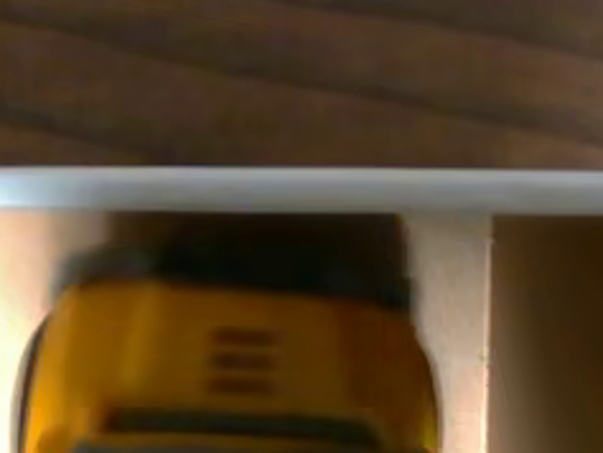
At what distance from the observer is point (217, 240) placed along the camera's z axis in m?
0.148

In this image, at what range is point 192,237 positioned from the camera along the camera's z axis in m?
0.147

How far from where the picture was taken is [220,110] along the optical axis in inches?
5.85

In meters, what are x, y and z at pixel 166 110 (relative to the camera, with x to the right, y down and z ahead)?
(-0.024, -0.020, 0.148)

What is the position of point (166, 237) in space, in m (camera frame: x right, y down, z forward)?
(-0.024, 0.002, 0.146)

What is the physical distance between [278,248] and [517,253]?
1.63 inches

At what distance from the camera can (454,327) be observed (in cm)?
15.2

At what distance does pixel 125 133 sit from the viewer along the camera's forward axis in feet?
0.483

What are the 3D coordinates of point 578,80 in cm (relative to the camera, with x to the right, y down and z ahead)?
(4.9, -2.6, 15.4)

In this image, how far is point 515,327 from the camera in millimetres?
145

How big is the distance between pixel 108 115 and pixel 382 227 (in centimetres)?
5.3

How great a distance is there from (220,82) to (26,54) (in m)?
0.034

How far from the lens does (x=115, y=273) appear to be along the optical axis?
0.477 feet

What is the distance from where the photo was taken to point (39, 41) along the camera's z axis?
145 mm

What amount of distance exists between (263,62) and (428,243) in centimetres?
4.4

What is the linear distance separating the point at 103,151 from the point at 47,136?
0.40 inches

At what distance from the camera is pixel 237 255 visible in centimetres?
14.8
